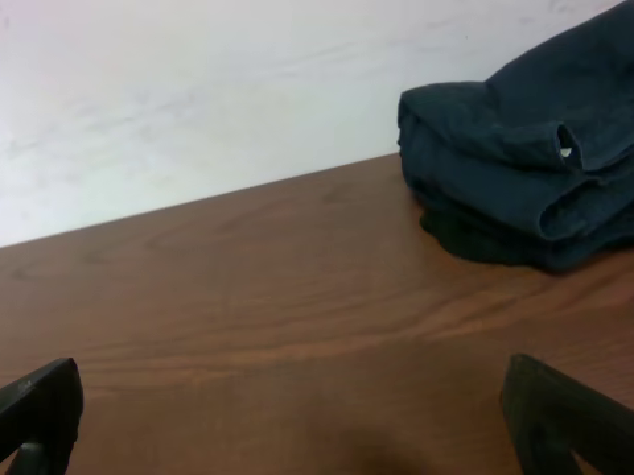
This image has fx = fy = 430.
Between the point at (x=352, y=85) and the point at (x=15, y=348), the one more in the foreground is the point at (x=15, y=348).
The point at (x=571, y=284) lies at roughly 0.331 meters from the camera.
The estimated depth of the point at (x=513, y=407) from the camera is 0.095 meters.
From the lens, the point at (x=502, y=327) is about 0.312 meters away.
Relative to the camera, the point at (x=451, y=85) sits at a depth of 0.456 meters.
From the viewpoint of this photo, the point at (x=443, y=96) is 0.421 meters away.
